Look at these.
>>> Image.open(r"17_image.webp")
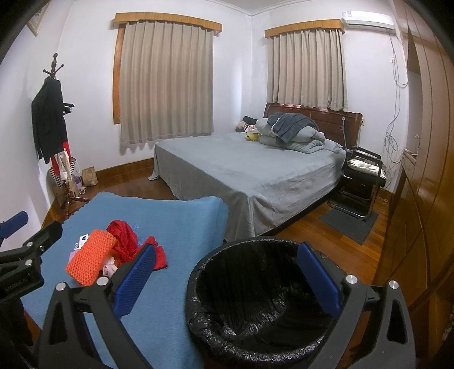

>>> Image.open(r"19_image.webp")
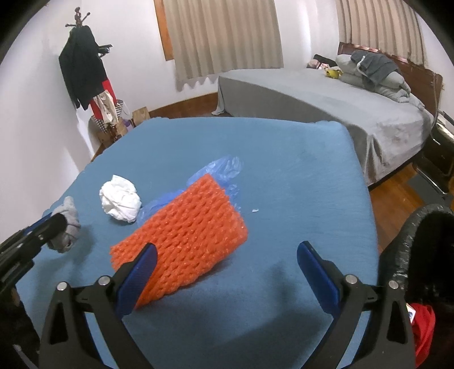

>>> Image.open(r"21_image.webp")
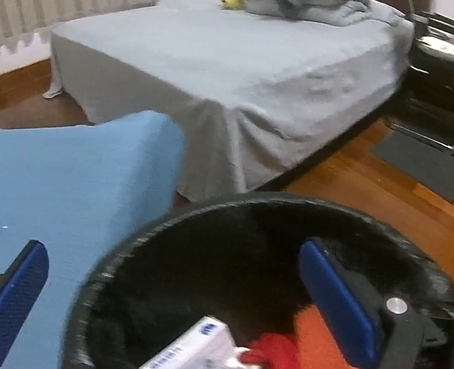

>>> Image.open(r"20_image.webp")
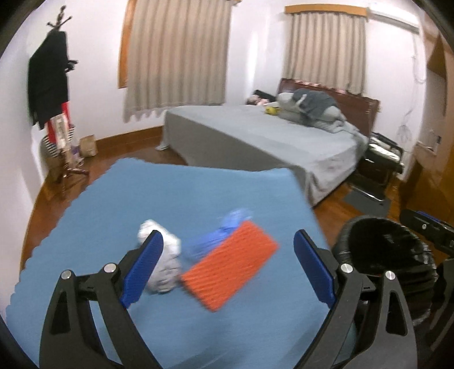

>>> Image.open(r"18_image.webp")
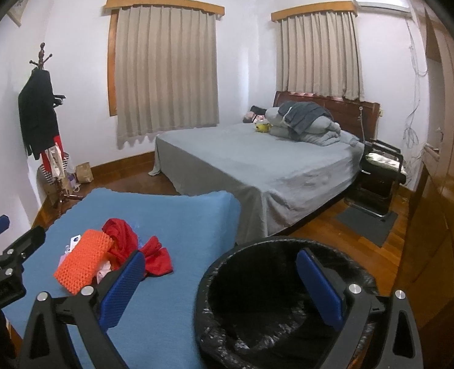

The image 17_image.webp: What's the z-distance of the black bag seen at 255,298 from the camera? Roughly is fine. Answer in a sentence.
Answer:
The distance between the camera and the black bag seen at 255,298 comes out to 43cm.
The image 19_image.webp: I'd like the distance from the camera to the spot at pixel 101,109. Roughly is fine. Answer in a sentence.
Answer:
From the lens, the spot at pixel 101,109 is about 109cm away.
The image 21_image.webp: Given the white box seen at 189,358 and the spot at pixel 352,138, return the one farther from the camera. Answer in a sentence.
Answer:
Measured from the camera, the farther of the white box seen at 189,358 and the spot at pixel 352,138 is the spot at pixel 352,138.
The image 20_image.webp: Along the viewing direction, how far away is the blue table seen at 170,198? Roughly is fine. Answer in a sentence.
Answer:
The distance between the lens and the blue table seen at 170,198 is 39cm.
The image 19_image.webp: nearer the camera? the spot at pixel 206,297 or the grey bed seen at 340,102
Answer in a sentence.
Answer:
From the camera's viewpoint, the closer of the spot at pixel 206,297 and the grey bed seen at 340,102 is the spot at pixel 206,297.
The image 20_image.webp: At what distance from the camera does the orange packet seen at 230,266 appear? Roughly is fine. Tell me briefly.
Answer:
The orange packet seen at 230,266 sits 22cm from the camera.
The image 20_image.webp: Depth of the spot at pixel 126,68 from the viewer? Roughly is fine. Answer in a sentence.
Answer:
The range from the camera to the spot at pixel 126,68 is 159cm.
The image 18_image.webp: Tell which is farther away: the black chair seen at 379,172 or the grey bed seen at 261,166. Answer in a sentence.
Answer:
Of the black chair seen at 379,172 and the grey bed seen at 261,166, the more remote from the camera is the black chair.
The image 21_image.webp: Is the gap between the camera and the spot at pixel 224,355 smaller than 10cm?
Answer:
No
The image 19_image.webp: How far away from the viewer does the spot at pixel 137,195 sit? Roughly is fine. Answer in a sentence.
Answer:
The camera is separated from the spot at pixel 137,195 by 20cm.
